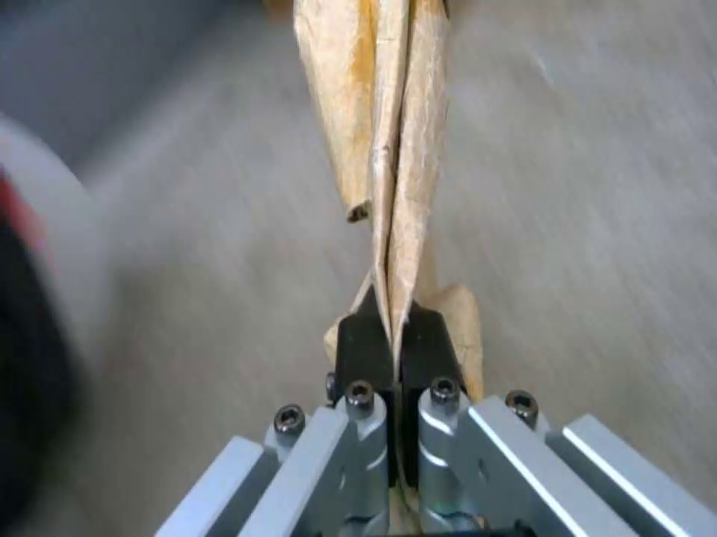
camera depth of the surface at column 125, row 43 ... 24.7 inches
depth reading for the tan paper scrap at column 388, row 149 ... 4.8 inches
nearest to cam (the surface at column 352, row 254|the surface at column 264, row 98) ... the surface at column 352, row 254
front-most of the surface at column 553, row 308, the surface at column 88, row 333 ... the surface at column 553, row 308
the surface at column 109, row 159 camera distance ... 24.6 inches
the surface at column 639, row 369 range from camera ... 10.1 inches
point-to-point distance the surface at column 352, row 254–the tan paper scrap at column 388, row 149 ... 10.2 inches
